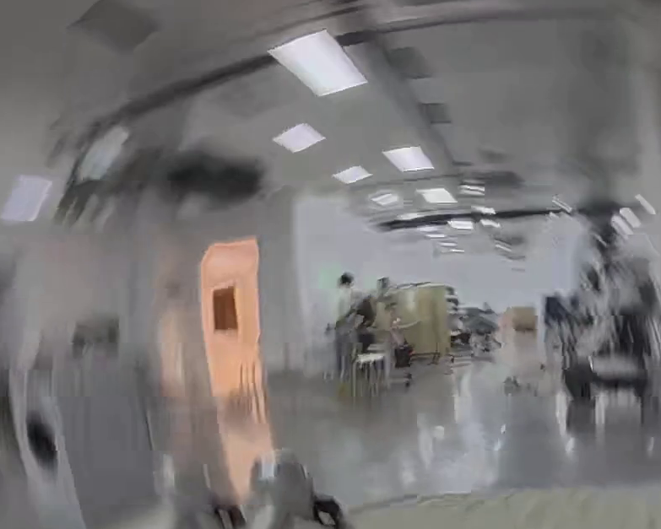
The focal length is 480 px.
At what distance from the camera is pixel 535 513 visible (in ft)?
2.356

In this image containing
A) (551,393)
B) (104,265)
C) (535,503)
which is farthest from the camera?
(104,265)

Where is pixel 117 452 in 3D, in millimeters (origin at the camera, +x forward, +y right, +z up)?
(2285, -1168, -900)

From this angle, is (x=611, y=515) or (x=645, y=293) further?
(x=645, y=293)

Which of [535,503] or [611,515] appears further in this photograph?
[535,503]

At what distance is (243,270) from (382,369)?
2736 millimetres

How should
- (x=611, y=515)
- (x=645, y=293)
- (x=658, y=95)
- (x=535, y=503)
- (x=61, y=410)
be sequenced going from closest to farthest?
(x=611, y=515), (x=535, y=503), (x=61, y=410), (x=645, y=293), (x=658, y=95)

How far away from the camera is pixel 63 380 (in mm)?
2113

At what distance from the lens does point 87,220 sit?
21.057ft

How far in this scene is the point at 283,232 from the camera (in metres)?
7.565

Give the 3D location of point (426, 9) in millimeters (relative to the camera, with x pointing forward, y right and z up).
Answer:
(3511, 628, 2059)

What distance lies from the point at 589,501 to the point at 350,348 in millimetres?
5694

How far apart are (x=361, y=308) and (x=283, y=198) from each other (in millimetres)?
2381

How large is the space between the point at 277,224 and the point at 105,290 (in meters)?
2.759

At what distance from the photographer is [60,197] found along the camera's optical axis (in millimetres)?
6115

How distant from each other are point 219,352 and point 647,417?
6.222 metres

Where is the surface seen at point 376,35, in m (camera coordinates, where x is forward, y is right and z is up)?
(4.636, 0.341, 2.355)

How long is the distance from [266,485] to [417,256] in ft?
20.837

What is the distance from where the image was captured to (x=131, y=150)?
6.550 meters

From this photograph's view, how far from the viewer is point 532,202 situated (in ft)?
20.703

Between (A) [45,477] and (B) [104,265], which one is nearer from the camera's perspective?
(A) [45,477]

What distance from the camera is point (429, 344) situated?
626.4 cm

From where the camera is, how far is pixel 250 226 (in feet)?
25.522
